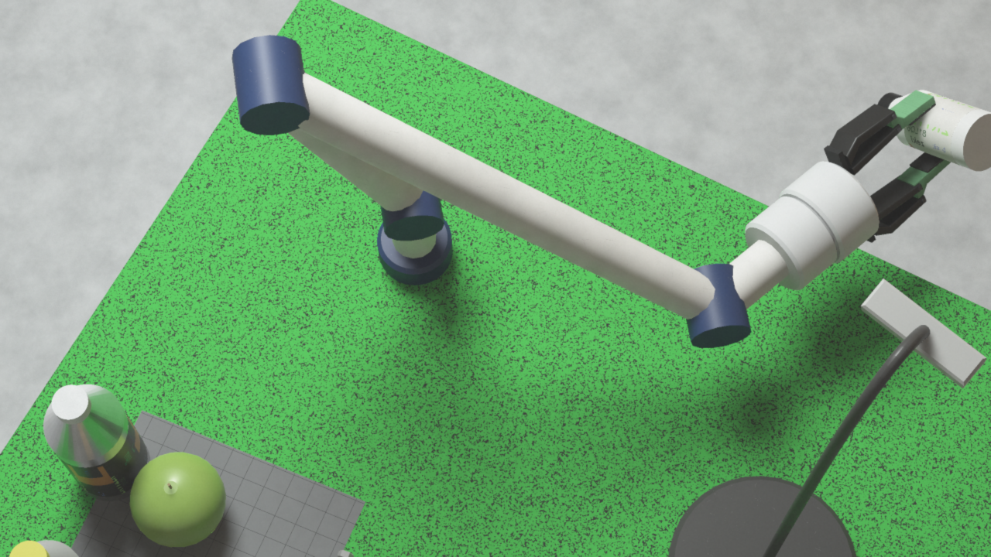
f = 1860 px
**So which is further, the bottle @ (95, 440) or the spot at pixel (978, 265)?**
the spot at pixel (978, 265)

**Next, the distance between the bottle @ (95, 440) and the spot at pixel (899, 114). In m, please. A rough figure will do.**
roughly 0.8 m

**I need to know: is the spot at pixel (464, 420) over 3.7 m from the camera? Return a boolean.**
false

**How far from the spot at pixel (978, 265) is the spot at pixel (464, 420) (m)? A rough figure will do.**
roughly 1.2 m

